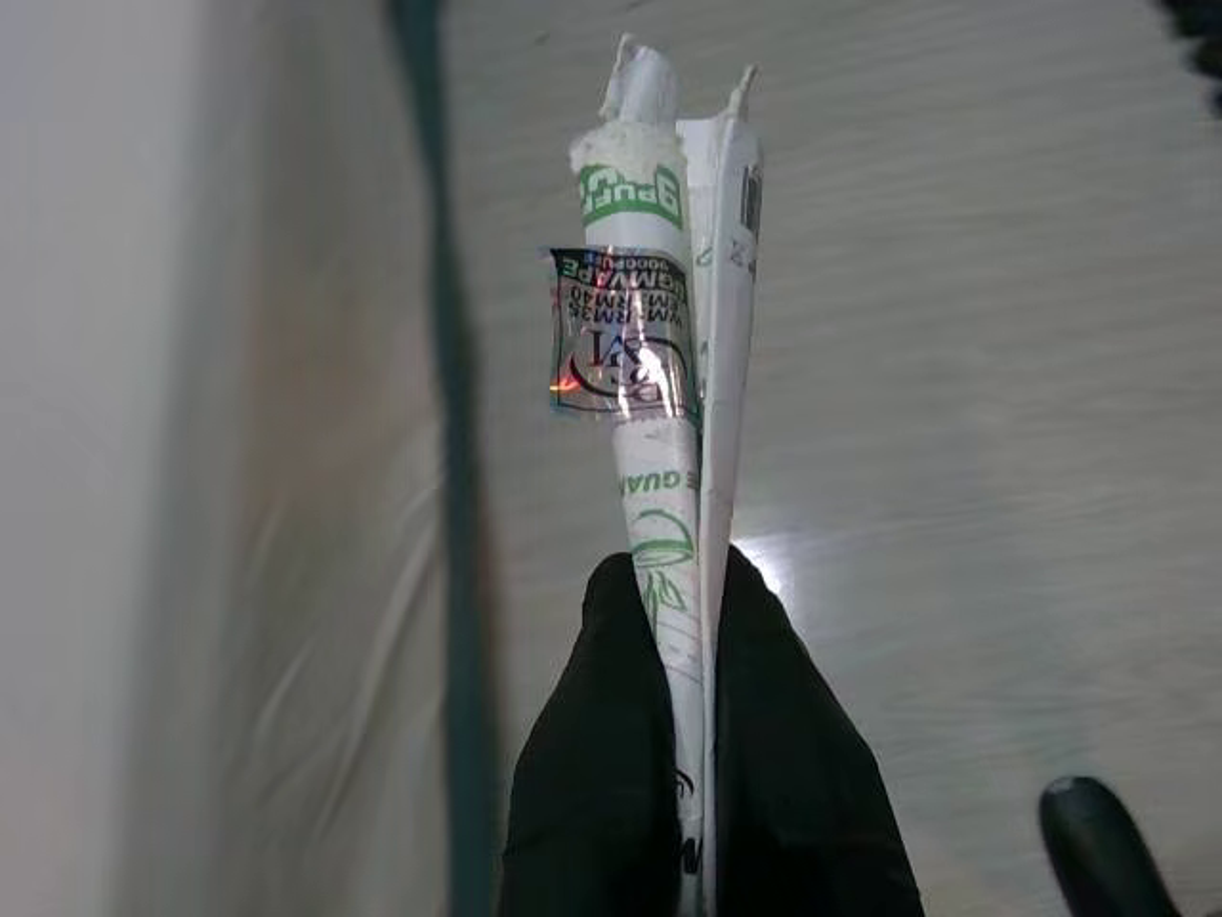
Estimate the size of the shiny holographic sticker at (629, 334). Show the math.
Physical size ≈ 1.6 cm
Edges: (556, 334), (690, 334)
Apparent size = 690 - 556 = 134 px
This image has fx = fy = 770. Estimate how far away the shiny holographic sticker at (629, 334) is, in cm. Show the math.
Distance from the camera = focal length · physical size / apparent size = 770 · 1.6 / 134 = 9.2 cm
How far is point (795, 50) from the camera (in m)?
0.953
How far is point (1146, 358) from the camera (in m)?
0.791
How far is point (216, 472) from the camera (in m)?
0.398
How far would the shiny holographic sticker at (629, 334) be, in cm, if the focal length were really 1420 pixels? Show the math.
Distance from the camera = focal length · physical size / apparent size = 1420 · 1.6 / 134 = 17.0 cm
